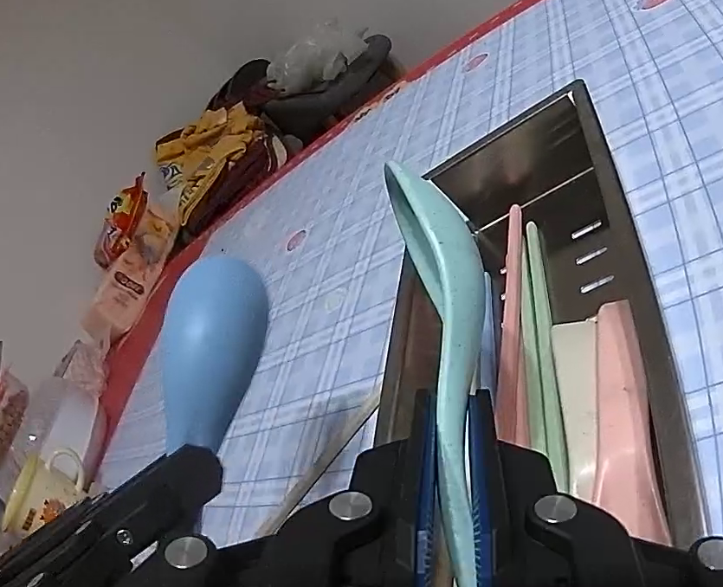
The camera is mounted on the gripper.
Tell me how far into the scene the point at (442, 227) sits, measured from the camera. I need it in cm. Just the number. 13.1
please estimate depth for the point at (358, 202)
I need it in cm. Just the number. 42.1
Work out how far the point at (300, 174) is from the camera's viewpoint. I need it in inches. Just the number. 24.2
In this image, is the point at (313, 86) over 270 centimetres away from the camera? nope
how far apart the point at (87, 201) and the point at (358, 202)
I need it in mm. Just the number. 825
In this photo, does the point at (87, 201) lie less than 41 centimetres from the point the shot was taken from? nope
